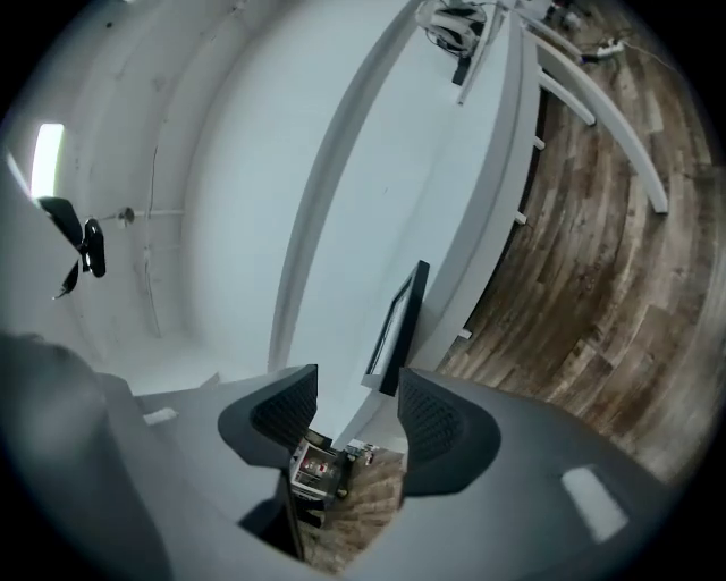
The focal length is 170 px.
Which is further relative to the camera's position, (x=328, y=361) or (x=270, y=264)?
(x=328, y=361)

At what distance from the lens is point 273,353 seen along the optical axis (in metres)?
1.385

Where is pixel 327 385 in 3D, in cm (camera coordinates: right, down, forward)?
(-32.9, 96.9, 152.6)

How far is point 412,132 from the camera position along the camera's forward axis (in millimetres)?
828

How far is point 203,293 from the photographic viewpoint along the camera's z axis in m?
1.552

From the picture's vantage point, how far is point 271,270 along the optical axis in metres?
1.244

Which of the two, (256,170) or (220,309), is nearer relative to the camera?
(256,170)

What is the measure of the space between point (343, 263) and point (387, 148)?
82.0 centimetres

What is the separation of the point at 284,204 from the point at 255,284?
2.289 ft

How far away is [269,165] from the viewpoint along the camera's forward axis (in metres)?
1.005

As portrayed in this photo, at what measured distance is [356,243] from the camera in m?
1.127

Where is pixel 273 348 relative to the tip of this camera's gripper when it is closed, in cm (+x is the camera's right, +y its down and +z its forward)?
(-75.6, 49.6, 125.4)

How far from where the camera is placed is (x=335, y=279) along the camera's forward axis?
4.018ft

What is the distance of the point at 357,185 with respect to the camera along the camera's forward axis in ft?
3.327

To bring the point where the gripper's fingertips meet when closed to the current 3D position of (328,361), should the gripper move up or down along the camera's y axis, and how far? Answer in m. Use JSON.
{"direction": "down", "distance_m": 0.611}

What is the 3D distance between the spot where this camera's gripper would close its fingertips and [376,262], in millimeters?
1054

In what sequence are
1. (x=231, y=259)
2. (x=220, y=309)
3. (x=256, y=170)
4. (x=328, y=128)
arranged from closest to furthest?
(x=328, y=128)
(x=256, y=170)
(x=231, y=259)
(x=220, y=309)

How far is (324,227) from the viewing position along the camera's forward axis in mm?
1141

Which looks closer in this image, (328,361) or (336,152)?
(336,152)

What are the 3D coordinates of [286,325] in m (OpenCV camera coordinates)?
(-0.588, 0.306, 1.274)

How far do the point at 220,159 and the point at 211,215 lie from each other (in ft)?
1.743

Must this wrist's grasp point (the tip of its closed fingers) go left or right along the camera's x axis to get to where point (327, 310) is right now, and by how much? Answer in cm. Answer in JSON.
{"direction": "left", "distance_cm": 25.2}

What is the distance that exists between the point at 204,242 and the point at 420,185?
2.002 m

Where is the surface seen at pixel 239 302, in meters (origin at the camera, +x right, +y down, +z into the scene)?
(-1.135, 0.150, 1.410)

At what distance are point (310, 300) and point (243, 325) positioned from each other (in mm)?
830

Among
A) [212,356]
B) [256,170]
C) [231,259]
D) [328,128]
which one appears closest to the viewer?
[328,128]

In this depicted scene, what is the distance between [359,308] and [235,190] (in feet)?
4.659
